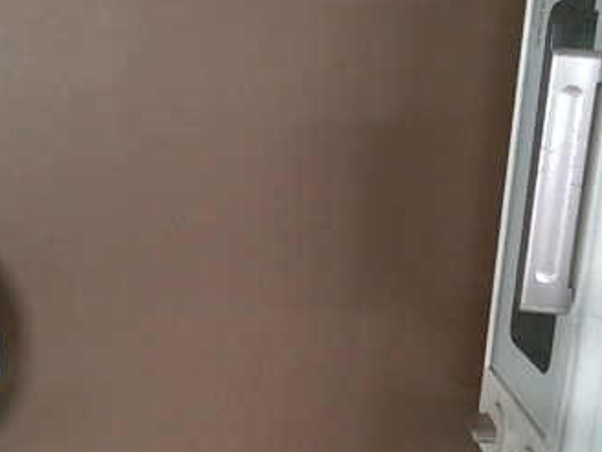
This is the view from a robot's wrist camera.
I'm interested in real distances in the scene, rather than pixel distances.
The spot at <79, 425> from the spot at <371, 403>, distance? roughly 24.1 cm
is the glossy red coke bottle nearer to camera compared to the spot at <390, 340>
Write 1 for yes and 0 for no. No glossy red coke bottle in view, so I can't say.
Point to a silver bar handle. <564, 179>
